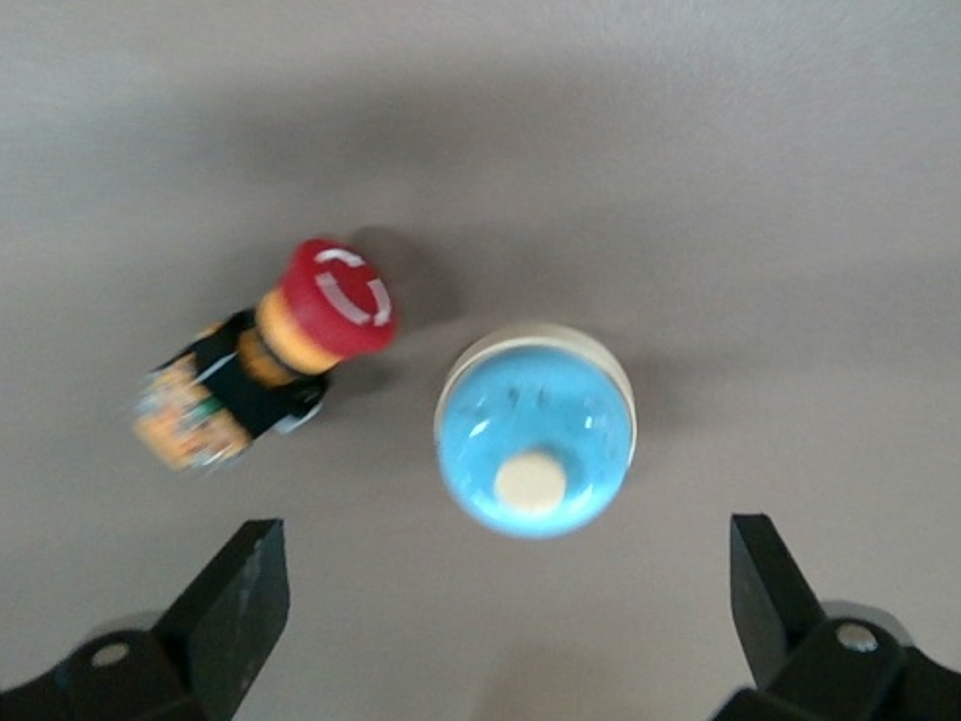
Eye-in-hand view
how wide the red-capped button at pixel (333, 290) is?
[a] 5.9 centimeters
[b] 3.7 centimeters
b
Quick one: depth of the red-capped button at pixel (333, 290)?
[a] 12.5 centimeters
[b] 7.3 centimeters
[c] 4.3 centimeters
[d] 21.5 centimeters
d
